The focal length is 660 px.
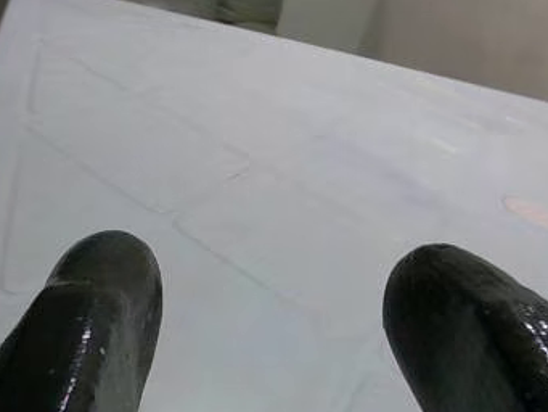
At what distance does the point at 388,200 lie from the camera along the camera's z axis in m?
0.41

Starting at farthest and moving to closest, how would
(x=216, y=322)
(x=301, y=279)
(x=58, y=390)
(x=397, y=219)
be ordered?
(x=397, y=219)
(x=301, y=279)
(x=216, y=322)
(x=58, y=390)

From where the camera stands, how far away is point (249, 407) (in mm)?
207

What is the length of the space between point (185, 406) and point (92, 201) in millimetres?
126

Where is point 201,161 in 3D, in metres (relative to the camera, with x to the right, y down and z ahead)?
(-0.042, -0.025, 0.373)

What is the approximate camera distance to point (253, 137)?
0.44 metres

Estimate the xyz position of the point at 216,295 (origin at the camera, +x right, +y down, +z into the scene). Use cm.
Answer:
(-2.3, 3.6, 25.7)

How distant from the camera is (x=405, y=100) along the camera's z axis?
0.68 m

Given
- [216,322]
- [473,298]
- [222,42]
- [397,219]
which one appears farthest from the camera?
[222,42]

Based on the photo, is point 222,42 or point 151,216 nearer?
point 151,216

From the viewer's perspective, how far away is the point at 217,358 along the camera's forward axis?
223mm

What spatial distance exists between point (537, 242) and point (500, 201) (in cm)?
5.6

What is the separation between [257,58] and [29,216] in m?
0.42

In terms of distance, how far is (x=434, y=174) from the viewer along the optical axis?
0.49 metres

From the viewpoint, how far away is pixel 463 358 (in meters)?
0.08

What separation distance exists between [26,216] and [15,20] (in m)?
0.31

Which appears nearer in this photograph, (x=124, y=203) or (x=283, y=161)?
(x=124, y=203)

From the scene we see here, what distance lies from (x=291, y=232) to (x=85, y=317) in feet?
0.85

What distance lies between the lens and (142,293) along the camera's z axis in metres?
0.09

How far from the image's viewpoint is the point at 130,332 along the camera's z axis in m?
0.08

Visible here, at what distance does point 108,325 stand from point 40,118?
312mm

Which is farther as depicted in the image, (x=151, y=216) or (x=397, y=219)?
(x=397, y=219)

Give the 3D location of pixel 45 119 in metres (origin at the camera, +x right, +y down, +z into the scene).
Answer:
(-0.128, -0.048, 0.355)
